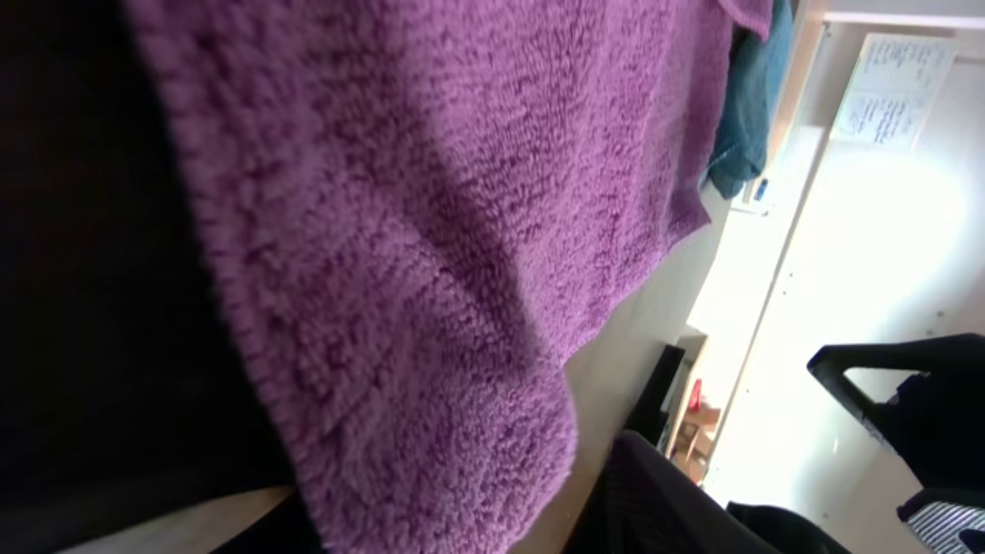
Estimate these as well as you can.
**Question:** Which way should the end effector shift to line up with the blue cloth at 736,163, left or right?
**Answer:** Hmm, right.

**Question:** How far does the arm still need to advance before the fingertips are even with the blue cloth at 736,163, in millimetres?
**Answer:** Looks like 301 mm.

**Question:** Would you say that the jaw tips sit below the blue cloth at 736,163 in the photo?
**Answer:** Yes.

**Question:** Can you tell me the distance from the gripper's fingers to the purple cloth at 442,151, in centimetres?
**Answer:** About 5.7 cm straight-line.

